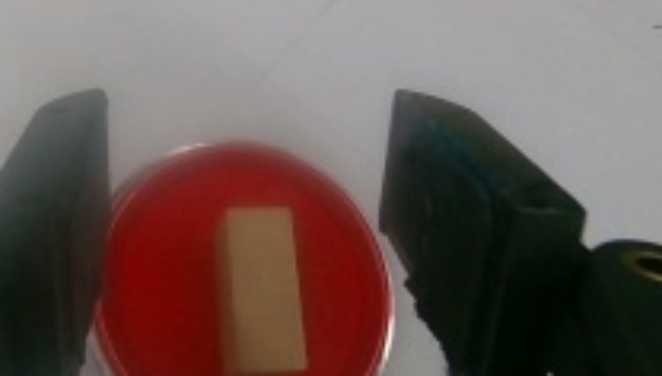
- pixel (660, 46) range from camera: 27 cm
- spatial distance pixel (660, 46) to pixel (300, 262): 17 cm
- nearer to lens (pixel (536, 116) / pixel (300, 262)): Pixel (300, 262)
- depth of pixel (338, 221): 19 cm
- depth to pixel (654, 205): 24 cm
